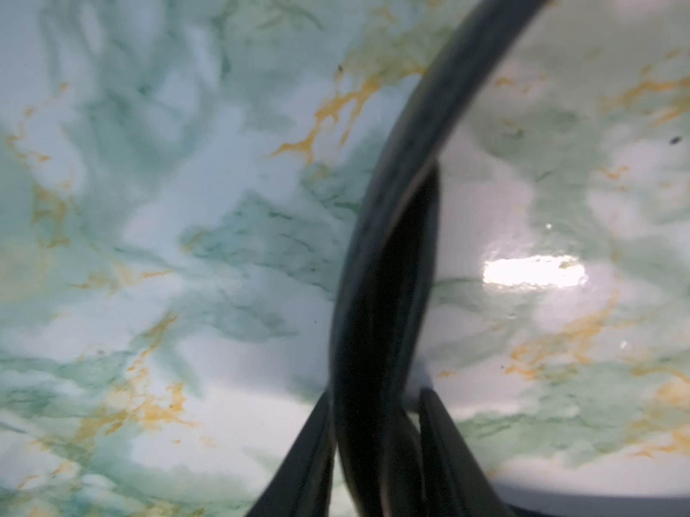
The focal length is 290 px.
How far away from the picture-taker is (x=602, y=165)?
5.7 centimetres

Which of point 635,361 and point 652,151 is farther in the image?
point 635,361

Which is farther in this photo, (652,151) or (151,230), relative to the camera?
(151,230)

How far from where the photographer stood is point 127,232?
3.28 inches

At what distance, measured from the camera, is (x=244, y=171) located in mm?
71

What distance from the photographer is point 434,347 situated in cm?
8.4

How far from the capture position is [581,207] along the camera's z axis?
6.1 cm

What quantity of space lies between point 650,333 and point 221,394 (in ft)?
0.431

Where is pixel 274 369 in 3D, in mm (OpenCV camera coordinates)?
(-22, 33, 98)

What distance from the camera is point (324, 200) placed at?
7.0 centimetres

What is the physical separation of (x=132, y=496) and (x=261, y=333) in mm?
119

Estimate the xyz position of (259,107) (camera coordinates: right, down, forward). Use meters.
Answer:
(-0.018, -0.031, 0.064)

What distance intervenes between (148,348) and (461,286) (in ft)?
0.328

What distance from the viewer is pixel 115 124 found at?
0.071 metres

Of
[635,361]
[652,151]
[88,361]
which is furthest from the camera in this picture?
[88,361]

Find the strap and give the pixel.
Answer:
(374,278)

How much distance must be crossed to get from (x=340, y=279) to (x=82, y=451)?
0.139m

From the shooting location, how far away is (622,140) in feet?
0.179
